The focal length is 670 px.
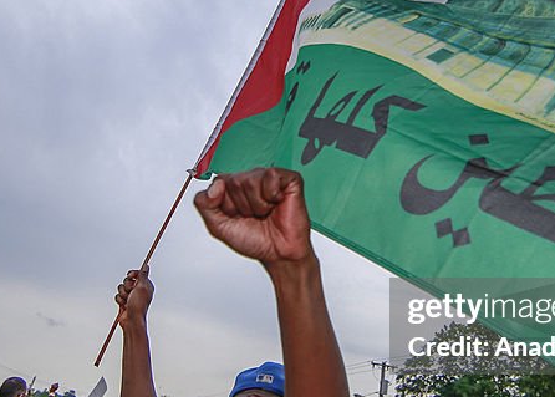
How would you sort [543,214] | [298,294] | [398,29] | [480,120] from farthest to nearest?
[398,29]
[480,120]
[543,214]
[298,294]

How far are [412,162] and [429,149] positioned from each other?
3.2 inches

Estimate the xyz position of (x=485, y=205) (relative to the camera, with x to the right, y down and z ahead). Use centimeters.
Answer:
(70, 2, 225)

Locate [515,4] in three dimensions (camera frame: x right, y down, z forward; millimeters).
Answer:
(970, -793, 2718)

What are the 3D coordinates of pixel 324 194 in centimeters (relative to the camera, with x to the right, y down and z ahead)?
(18, -2, 264)

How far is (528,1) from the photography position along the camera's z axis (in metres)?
2.68

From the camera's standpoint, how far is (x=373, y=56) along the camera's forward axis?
303cm

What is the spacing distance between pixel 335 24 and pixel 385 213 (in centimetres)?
125

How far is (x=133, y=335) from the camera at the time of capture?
120 inches

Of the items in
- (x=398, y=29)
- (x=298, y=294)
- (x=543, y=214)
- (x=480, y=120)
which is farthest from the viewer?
(x=398, y=29)

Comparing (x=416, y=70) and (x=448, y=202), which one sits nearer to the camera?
(x=448, y=202)

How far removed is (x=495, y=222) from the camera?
7.18ft

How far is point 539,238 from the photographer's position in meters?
2.07

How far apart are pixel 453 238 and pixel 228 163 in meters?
1.40

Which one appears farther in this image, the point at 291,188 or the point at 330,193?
the point at 330,193

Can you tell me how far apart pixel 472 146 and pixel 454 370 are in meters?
61.6

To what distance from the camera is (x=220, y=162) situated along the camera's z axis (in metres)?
3.36

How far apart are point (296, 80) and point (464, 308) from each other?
4.91ft

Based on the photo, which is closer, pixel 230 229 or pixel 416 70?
pixel 230 229

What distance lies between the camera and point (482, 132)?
8.10 feet

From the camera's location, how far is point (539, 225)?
6.92 feet

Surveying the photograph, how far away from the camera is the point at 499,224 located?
7.13 ft

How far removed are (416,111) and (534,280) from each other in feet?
3.08
